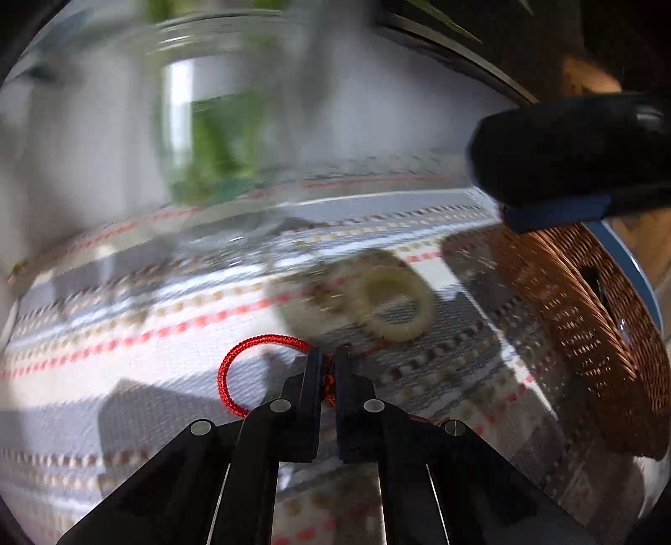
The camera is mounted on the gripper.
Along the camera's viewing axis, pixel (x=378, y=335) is 14.5 centimetres out.
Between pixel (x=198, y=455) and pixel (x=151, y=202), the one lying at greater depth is pixel (x=151, y=202).
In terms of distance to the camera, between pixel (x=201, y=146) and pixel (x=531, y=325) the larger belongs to pixel (x=531, y=325).
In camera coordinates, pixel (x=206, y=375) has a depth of 11.6 centimetres.
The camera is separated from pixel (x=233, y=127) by 12.2 centimetres.
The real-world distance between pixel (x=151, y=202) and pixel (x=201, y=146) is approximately 13.4 centimetres.
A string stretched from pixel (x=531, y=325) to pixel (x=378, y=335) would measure 13.9 centimetres.
